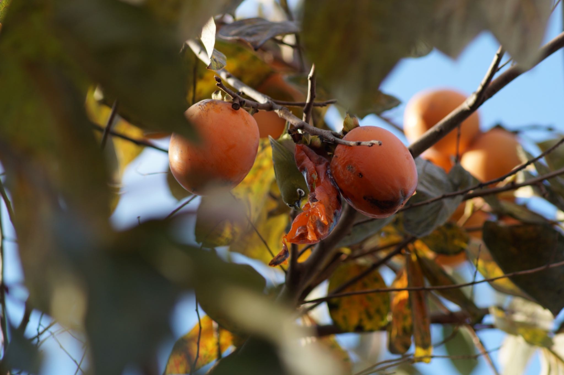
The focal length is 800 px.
Prompt: In this photo, does the point at (393, 34) lie less than 20 cm from the point the shot was taken from? Write 1 for yes and 0 for no.
Response: 0

Prompt: What distance is there between the rotting persimmon at (316, 204) and the yellowing leaf at (419, 310)? (in centimeters) Roughly is fine.
Response: 32 cm.

Prompt: The yellowing leaf at (419, 310) and the rotting persimmon at (316, 204): which is further from the camera?
Response: The yellowing leaf.

Prompt: The point at (104, 65) is how far from the camera? (in centimeters) Roughly is fine.
Response: 34 cm.

Prompt: what depth is the point at (34, 11) at
(in centimeters) Roughly is fine.
Response: 35 cm.

Prompt: Distance of the point at (30, 208) from the lens? (in centimeters) Roughly is fine.
Response: 34 cm.

